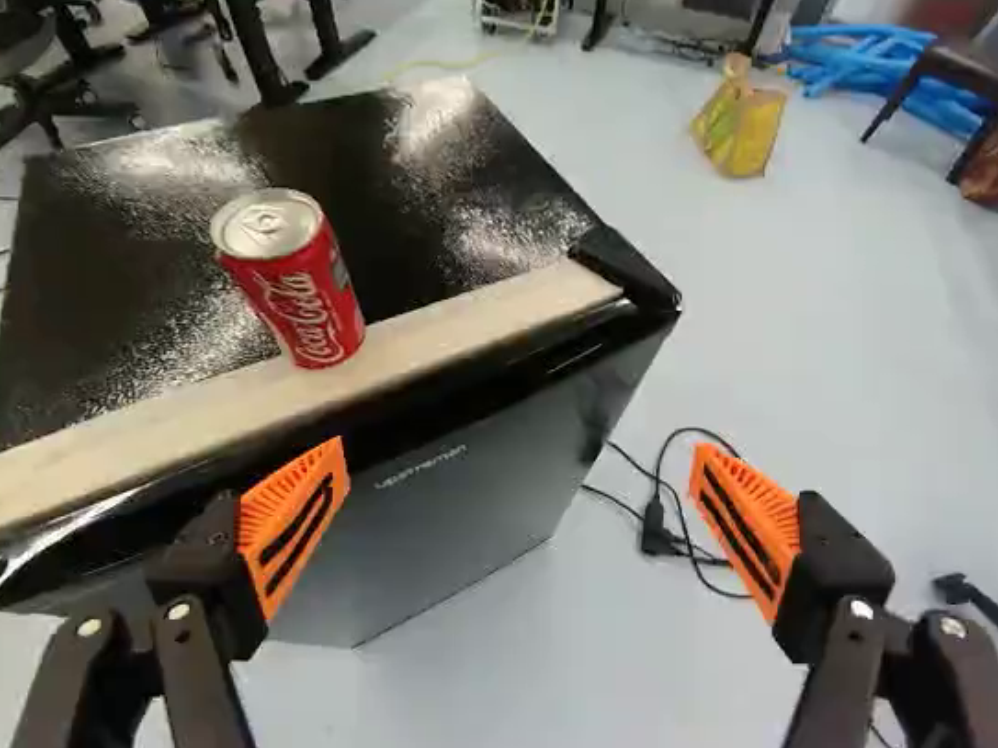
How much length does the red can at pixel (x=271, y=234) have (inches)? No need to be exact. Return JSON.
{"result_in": 4}

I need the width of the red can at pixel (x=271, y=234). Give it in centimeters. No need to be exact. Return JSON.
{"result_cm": 5}

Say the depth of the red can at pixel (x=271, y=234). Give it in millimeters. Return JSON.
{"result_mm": 234}

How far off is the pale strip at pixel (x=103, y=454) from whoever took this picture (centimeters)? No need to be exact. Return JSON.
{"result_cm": 26}

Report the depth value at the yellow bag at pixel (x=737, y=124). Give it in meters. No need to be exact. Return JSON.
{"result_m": 1.78}

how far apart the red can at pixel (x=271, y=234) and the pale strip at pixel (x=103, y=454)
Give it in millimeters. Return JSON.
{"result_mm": 173}

